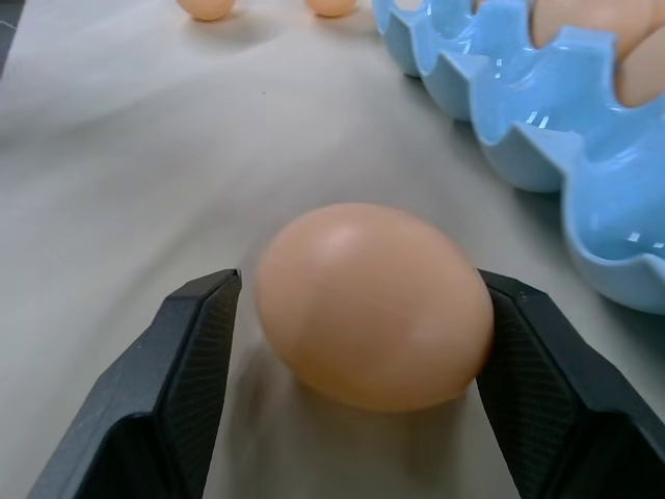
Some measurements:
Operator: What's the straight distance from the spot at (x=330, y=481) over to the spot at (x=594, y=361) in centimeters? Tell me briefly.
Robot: Approximately 5 centimeters.
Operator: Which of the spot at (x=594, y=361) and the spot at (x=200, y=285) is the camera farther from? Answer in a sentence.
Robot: The spot at (x=200, y=285) is further away.
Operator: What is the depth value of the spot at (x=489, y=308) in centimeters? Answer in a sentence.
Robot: The camera is 8 centimeters from the spot at (x=489, y=308).
